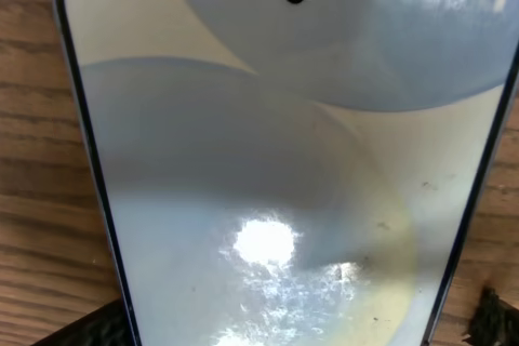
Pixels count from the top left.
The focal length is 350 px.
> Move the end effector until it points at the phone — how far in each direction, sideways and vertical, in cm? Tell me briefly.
About 0.0 cm to the right and 5.5 cm up.
